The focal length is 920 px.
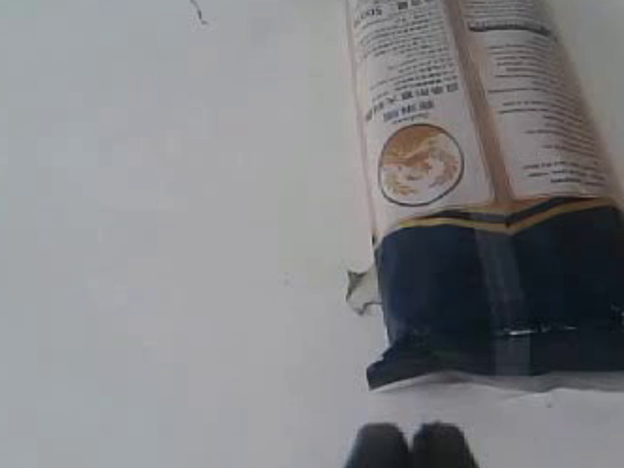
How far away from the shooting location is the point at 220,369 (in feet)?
0.993

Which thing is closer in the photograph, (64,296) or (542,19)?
(64,296)

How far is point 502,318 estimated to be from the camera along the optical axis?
0.266 m

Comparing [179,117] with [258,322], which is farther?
[179,117]

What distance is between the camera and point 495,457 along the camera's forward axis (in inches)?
10.43

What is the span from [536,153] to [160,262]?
0.460 ft

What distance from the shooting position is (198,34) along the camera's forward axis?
45.1 cm

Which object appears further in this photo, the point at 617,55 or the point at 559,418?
the point at 617,55

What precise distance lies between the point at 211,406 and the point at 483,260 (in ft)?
0.316

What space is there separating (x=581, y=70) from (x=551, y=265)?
154 millimetres

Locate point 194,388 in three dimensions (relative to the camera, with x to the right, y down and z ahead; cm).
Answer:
(-3.7, 4.9, 29.8)

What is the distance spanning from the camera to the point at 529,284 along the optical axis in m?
0.272

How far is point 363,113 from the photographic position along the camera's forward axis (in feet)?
1.181

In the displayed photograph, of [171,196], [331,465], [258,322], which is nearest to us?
[331,465]

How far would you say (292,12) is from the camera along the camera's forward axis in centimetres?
45.7

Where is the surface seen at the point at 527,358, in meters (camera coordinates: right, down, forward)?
(0.064, 0.037, 0.269)

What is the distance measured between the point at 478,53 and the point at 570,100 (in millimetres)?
42

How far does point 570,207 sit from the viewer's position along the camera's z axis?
0.959ft

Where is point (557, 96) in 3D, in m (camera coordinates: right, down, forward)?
(0.093, -0.052, 0.344)

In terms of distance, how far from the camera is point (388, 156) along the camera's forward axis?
1.076 feet

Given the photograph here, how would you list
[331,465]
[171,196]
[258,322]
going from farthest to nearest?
[171,196] → [258,322] → [331,465]

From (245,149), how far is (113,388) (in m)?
0.123

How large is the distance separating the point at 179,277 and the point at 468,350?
117mm
